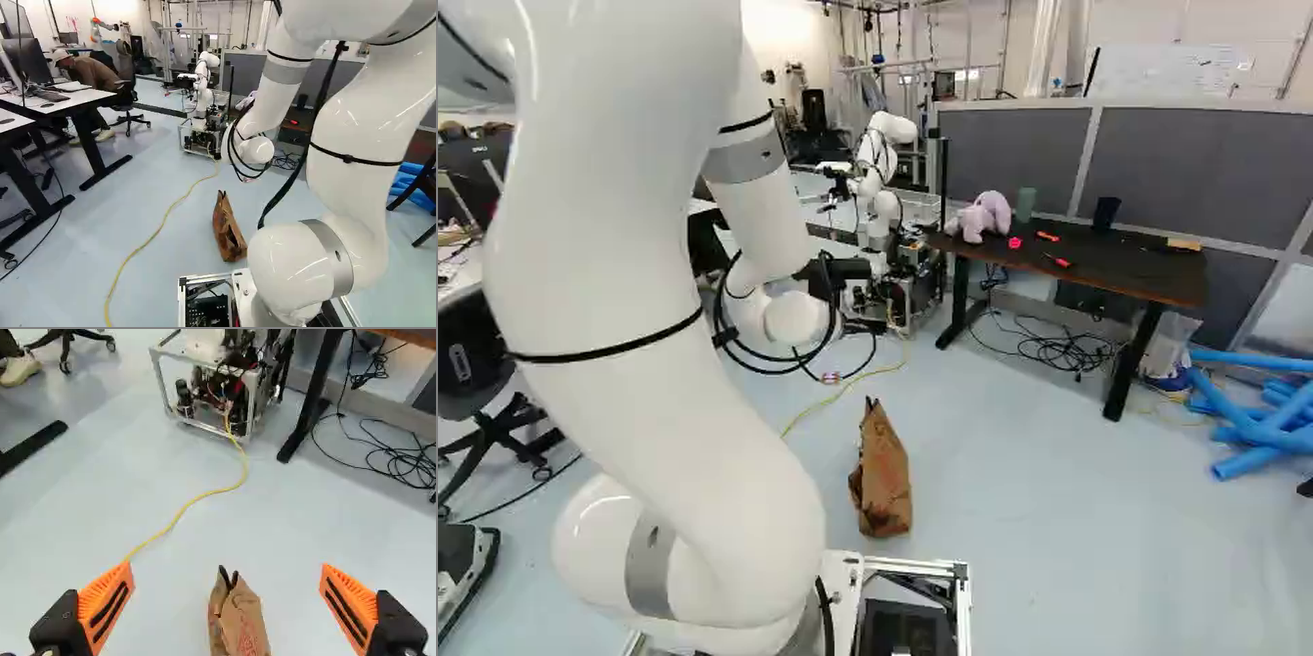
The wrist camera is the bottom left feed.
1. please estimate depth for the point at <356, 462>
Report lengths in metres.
1.207 m
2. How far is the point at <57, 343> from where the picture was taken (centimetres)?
203.2 cm
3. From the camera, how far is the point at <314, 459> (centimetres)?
122.7 cm
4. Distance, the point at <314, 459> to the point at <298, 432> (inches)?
6.6 in
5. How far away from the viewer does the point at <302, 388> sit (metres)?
1.519 m
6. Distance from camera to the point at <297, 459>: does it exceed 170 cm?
no
